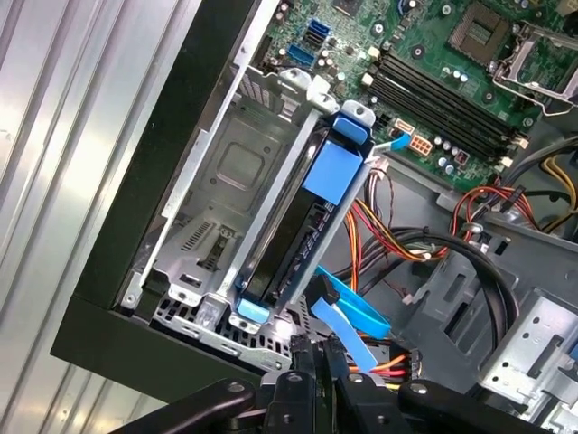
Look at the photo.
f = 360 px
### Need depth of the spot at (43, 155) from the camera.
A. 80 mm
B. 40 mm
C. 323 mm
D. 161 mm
C.

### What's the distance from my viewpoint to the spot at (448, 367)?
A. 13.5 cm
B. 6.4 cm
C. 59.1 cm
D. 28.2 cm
D.

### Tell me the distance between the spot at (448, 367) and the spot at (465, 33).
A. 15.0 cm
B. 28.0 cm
B.

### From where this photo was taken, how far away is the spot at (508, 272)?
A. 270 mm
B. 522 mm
A.

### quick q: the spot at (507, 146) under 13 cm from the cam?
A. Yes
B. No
B.

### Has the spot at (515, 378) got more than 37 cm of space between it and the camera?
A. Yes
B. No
B.

